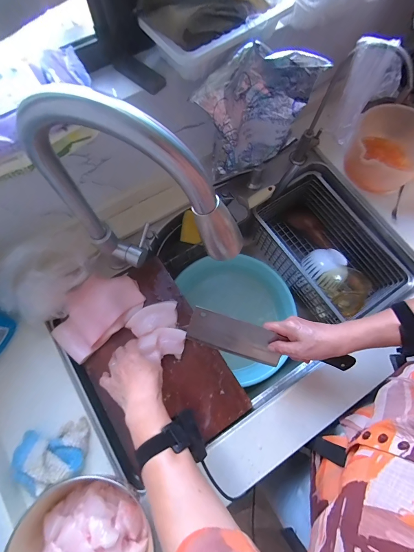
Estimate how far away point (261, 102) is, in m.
0.460
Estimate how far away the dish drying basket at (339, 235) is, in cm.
70.9
